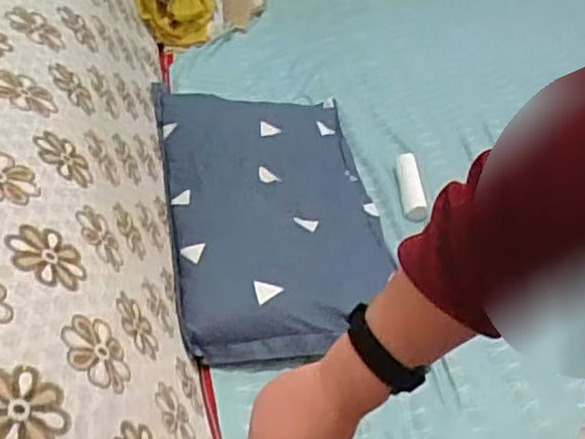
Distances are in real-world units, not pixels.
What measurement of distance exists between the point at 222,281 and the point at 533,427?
532 millimetres

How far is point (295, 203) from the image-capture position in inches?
51.41

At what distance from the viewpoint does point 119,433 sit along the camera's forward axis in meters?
0.656

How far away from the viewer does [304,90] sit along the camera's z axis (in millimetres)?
1703

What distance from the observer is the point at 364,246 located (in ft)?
4.125

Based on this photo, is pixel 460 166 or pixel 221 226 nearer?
pixel 221 226

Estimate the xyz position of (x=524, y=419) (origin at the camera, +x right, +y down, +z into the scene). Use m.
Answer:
(0.347, 0.299, 1.009)

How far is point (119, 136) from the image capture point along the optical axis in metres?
1.175

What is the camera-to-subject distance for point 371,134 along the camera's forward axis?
5.217 feet

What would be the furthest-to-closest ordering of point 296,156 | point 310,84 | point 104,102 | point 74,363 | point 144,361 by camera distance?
point 310,84 > point 296,156 > point 104,102 > point 144,361 > point 74,363

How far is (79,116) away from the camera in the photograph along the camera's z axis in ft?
3.345

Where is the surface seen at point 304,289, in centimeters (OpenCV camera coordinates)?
(2.0, 11.5, 112.0)

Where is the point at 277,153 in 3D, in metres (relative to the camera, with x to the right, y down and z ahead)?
(-0.031, -0.137, 1.429)

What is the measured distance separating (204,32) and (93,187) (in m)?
1.139

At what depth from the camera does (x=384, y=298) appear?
0.547 meters

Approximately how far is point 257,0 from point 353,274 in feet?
4.045

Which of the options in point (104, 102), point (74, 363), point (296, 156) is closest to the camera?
point (74, 363)

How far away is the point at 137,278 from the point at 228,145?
21.77 inches

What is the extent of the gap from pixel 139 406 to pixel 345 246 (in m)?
0.612

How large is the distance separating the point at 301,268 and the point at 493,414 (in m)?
0.387

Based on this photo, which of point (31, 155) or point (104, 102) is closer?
point (31, 155)

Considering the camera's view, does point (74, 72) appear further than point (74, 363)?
Yes

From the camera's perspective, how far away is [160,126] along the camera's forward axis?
1.471 meters
